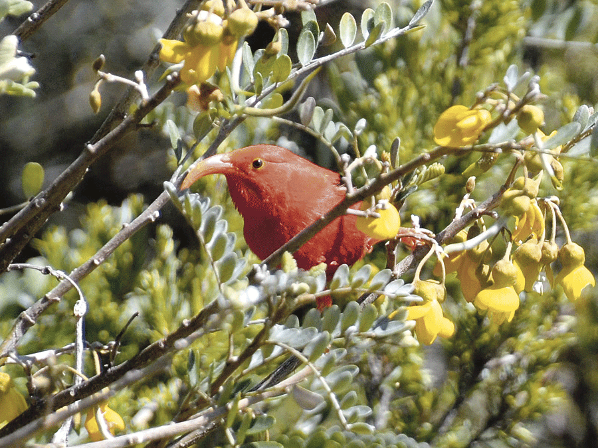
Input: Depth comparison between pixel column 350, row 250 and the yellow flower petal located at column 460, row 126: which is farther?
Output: Pixel column 350, row 250
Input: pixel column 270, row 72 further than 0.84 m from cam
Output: Nope
